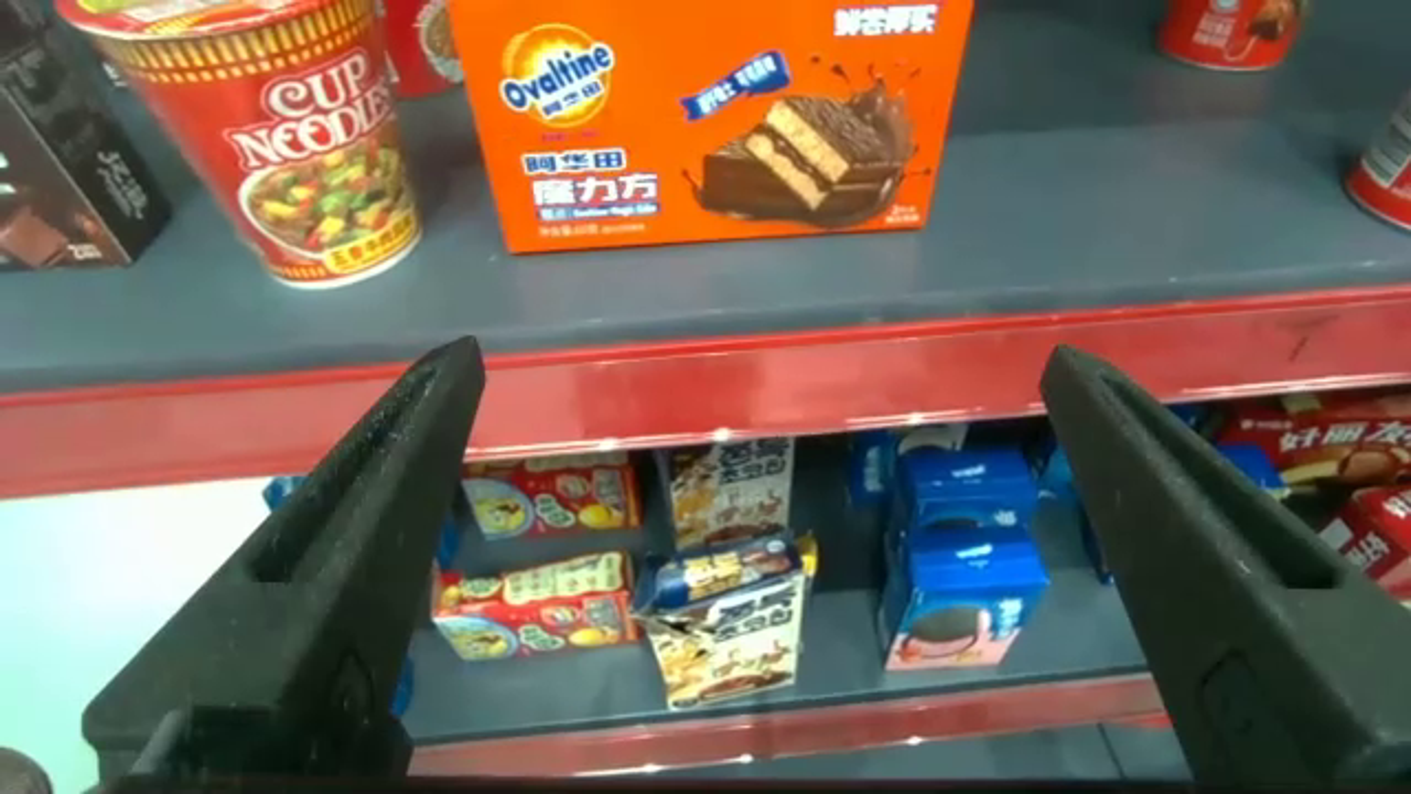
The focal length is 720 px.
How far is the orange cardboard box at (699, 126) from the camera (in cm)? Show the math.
Actual size ≈ 17.4 cm
Edges: (477, 126), (946, 126)
Size in pixels = 946 - 477 = 469 px
Depth = focal length · actual size / size in pixels = 720 · 17.4 / 469 = 26.7 cm
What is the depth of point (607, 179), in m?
0.28
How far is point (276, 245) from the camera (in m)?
0.27
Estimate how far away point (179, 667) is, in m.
0.07
